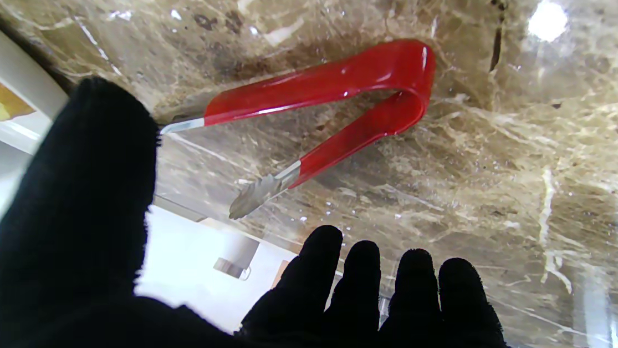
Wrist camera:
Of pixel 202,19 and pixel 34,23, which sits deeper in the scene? pixel 34,23
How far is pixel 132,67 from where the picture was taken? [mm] 200 millimeters
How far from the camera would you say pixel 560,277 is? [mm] 226 millimeters
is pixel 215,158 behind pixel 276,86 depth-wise yes
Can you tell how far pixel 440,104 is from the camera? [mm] 132 millimeters
